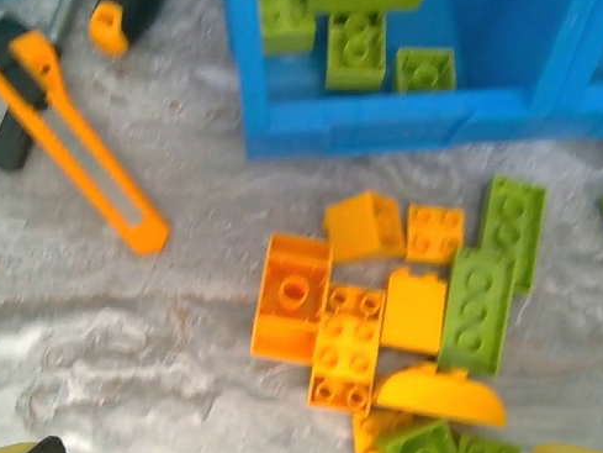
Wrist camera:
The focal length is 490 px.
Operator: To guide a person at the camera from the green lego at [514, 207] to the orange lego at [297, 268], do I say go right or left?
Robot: left
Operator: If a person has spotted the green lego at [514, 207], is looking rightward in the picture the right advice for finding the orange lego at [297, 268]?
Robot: no
